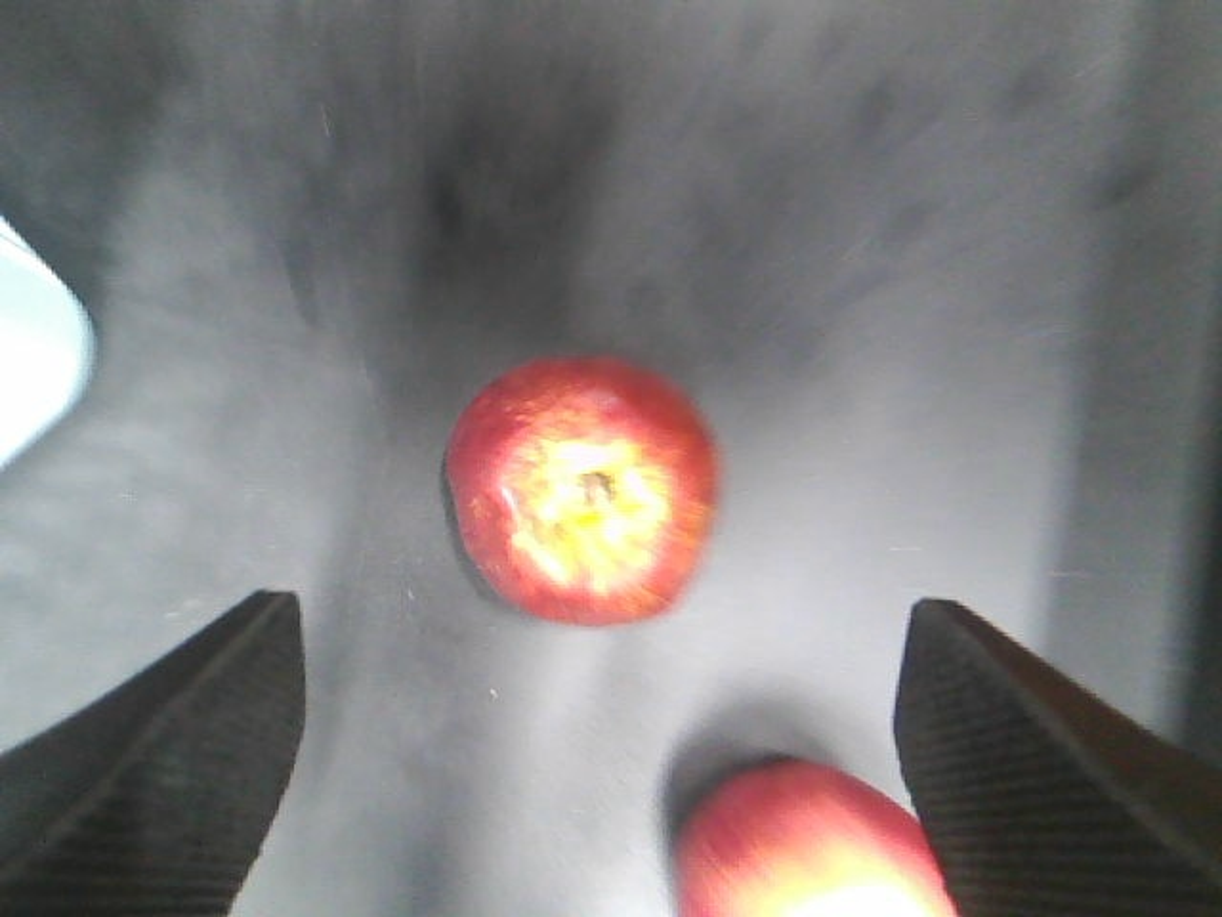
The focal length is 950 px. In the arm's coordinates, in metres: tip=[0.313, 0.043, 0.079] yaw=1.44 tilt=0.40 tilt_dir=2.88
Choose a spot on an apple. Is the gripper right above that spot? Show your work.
Apple: pixel (583, 490)
Spot straight below the gripper: (583, 566)
Offset right in the image ≈ 0.000 m
Offset up in the image ≈ 0.018 m
Image right, in the arm's axes = (cos(yaw), sin(yaw)) = (cos(1.44), sin(1.44)) = (0.130, 0.991)
Image up, in the arm's axes = (-sin(yaw), cos(yaw)) = (-0.991, 0.130)
Move = offset right · image right + offset up · image up = 0.000 · (0.130, 0.991) + 0.018 · (-0.991, 0.130) = (-0.018, 0.002) m
Target = tip + move = (0.313, 0.043) + (-0.018, 0.002) = (0.295, 0.045) m
Length of the move = √((-0.018)² + 0.002²) = 0.018 m
Lined up (within 0.02 m)? 0.018 < 0.02, so yes
